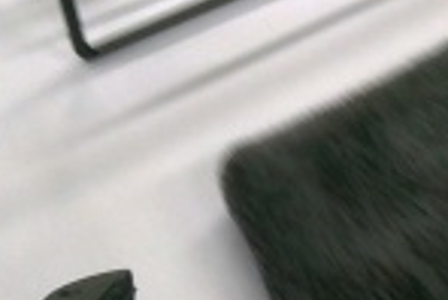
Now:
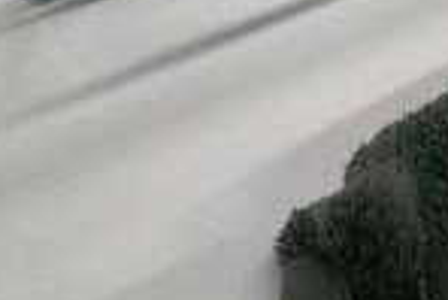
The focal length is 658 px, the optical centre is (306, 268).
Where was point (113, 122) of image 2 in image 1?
[142, 135]
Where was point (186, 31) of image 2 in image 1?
[186, 74]
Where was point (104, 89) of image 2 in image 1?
[135, 115]
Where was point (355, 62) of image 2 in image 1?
[304, 84]
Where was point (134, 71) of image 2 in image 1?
[154, 102]
